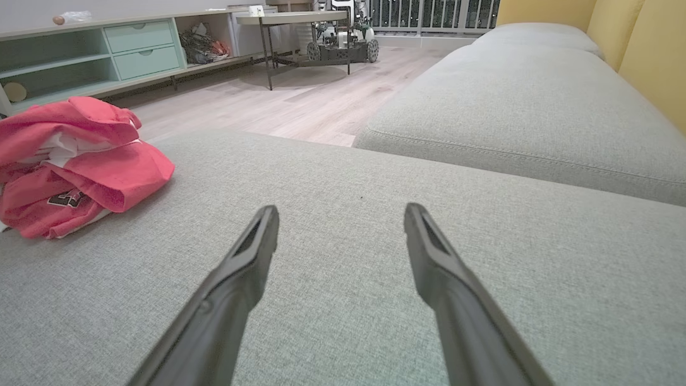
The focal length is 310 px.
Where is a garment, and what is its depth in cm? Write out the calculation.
Location: (55, 168)
Edges: (24, 112), (72, 230)
Apparent size = √((72 − 24)² + (230 − 112)²) = 127 px
Physical size ≈ 10.5 cm
Distance = focal length × physical size ÷ apparent size = 310 × 10.5 ÷ 127 = 25.6 cm
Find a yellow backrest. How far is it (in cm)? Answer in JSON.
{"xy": [679, 67], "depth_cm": 64.7}
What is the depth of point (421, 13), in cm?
368.3
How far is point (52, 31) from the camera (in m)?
1.539
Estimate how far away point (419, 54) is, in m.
3.285
